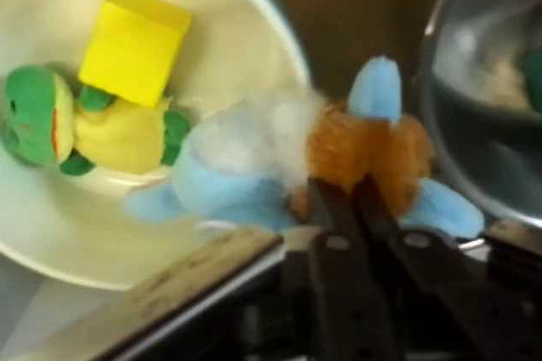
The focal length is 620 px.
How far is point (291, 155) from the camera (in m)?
0.164
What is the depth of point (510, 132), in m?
0.221
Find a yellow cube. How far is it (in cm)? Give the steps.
Location: (142, 25)
Edges: (94, 30), (175, 61)
Size in the image = sqrt((175 - 94)^2 + (61 - 30)^2) = 87 px
Physical size ≈ 2.7 cm
Distance from the camera = focal length * physical size / size in the image = 620 * 2.7 / 87 = 19.2 cm
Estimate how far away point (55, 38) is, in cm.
21.4
